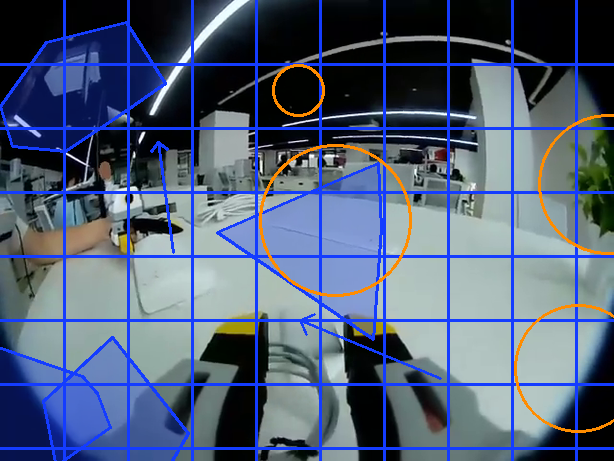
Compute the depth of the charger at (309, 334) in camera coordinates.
0.155 m, roughly.

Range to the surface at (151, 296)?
I'd estimate 0.153 m.

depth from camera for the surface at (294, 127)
Around 4.886 m.

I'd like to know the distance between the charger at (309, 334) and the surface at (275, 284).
They're about 0.095 m apart.

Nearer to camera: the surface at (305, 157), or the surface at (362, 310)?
The surface at (362, 310) is closest.

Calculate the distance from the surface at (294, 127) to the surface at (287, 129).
Close to 0.190 m.

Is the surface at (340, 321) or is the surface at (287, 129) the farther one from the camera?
The surface at (287, 129).

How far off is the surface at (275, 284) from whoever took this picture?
It's 0.239 m away.

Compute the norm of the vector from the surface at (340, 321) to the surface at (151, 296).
I'd say 0.192 m.

